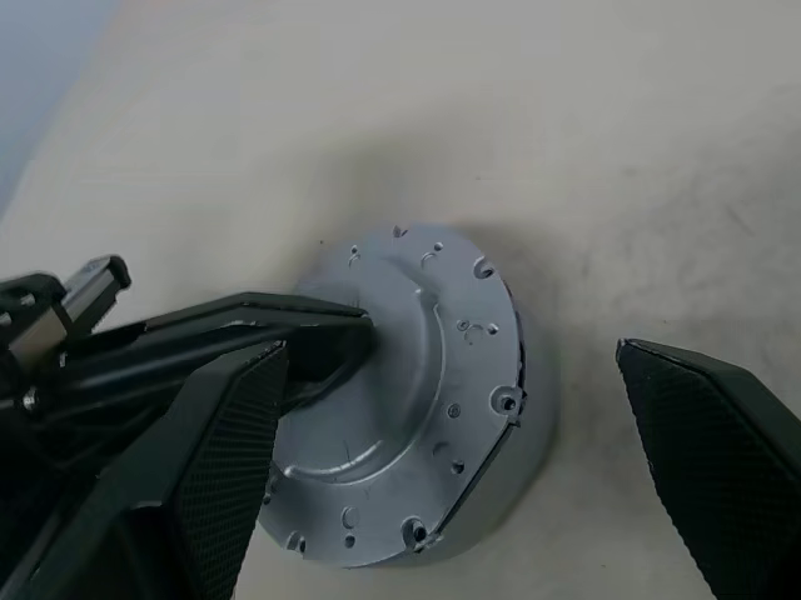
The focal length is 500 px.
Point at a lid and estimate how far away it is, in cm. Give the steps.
Pixel: (421, 376)
Edge pixels: (374, 562), (430, 227)
Apparent span = sqrt((430 - 374)^2 + (562 - 227)^2) = 340 px
Real span: about 8.9 cm
Distance from the camera = focal length * real span / apparent span = 500 * 8.9 / 340 = 13.1 cm
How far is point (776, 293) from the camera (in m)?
0.12
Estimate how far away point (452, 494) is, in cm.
10.9
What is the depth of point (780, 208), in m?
0.13
